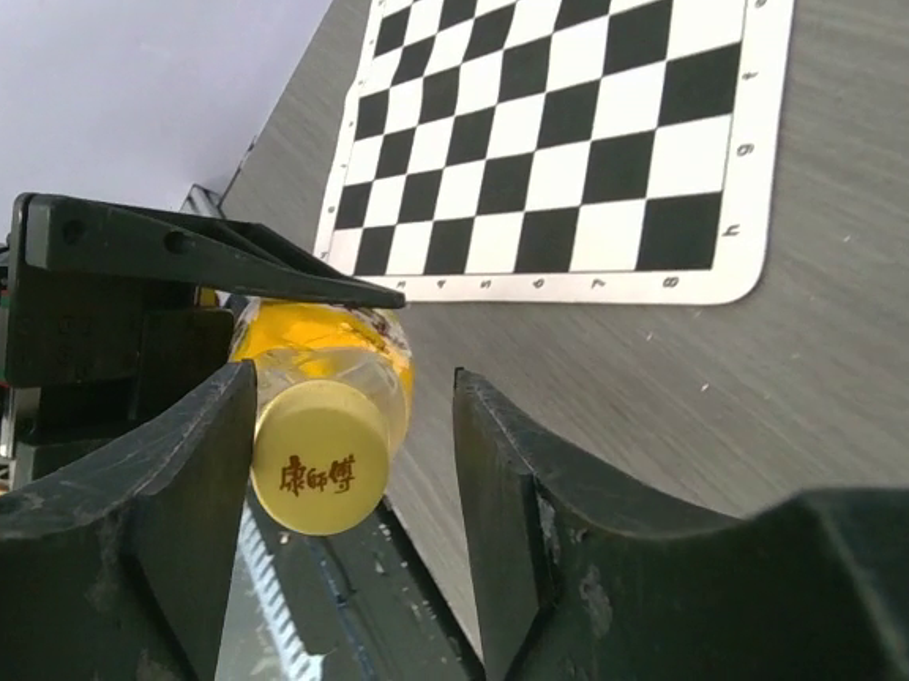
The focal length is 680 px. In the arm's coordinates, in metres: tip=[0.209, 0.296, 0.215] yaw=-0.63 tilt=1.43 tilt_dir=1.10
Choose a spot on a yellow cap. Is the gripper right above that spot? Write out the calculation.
Yellow cap: at (321, 448)
Spot straight below the gripper: (732, 502)
Offset right in the image ~ -0.006 m
Offset up in the image ~ -0.013 m, ignoring height (the point only appears above the landing spot because of the viewpoint)
Image right, in the arm's axes = (cos(yaw), sin(yaw)) = (cos(-0.63), sin(-0.63)) = (0.808, -0.589)
Image up, in the arm's axes = (-sin(yaw), cos(yaw)) = (0.589, 0.808)
Move = offset right * image right + offset up * image up = -0.006 * (0.808, -0.589) + (-0.013) * (0.589, 0.808) = (-0.013, -0.007) m
Goal = tip + move = (0.209, 0.296) + (-0.013, -0.007) = (0.196, 0.289) m
Distance to move = sqrt((-0.013)**2 + (-0.007)**2) = 0.015 m
Lined up (within 0.02 m)? 0.015 < 0.02, so yes
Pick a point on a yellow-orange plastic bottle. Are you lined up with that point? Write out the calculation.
Yellow-orange plastic bottle: at (330, 353)
Spot straight below the gripper: (732, 502)
Offset right in the image ~ -0.033 m
Offset up in the image ~ 0.023 m
Image right, in the arm's axes = (cos(yaw), sin(yaw)) = (cos(-0.63), sin(-0.63)) = (0.808, -0.589)
Image up, in the arm's axes = (-sin(yaw), cos(yaw)) = (0.589, 0.808)
Move = offset right * image right + offset up * image up = -0.033 * (0.808, -0.589) + 0.023 * (0.589, 0.808) = (-0.013, 0.038) m
Goal = tip + move = (0.209, 0.296) + (-0.013, 0.038) = (0.196, 0.334) m
Distance to move = sqrt((-0.013)**2 + 0.038**2) = 0.040 m
Lined up (within 0.02 m)? 0.040 >= 0.02, so no
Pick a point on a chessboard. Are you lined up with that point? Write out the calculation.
Chessboard: at (554, 161)
Spot straight below the gripper: (732, 502)
Offset right in the image ~ -0.049 m
Offset up in the image ~ 0.192 m
Image right, in the arm's axes = (cos(yaw), sin(yaw)) = (cos(-0.63), sin(-0.63)) = (0.808, -0.589)
Image up, in the arm's axes = (-sin(yaw), cos(yaw)) = (0.589, 0.808)
Move = offset right * image right + offset up * image up = -0.049 * (0.808, -0.589) + 0.192 * (0.589, 0.808) = (0.073, 0.184) m
Goal = tip + move = (0.209, 0.296) + (0.073, 0.184) = (0.282, 0.480) m
Distance to move = sqrt(0.073**2 + 0.184**2) = 0.198 m
Lined up (within 0.02 m)? 0.198 >= 0.02, so no
